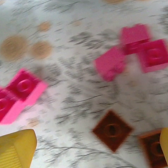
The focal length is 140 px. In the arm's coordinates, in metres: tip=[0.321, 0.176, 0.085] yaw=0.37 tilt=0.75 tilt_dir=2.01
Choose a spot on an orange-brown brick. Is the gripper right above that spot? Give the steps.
Orange-brown brick: pixel (112, 129)
Spot straight below the gripper: (101, 132)
Error right in the image ≈ 0.011 m
Error up in the image ≈ 0.002 m
Image right, in the arm's axes = (cos(yaw), sin(yaw)) = (cos(0.37), sin(0.37)) = (0.932, 0.362)
Image up, in the arm's axes = (-sin(yaw), cos(yaw)) = (-0.362, 0.932)
Move = error right · image right + error up · image up = 0.011 · (0.932, 0.362) + 0.002 · (-0.362, 0.932) = (0.010, 0.006) m
New position = tip + move = (0.321, 0.176) + (0.010, 0.006) = (0.331, 0.182) m
Length of the move = √(0.010² + 0.006²) = 0.012 m
Lined up (within 0.02 m)? 0.012 < 0.02, so yes
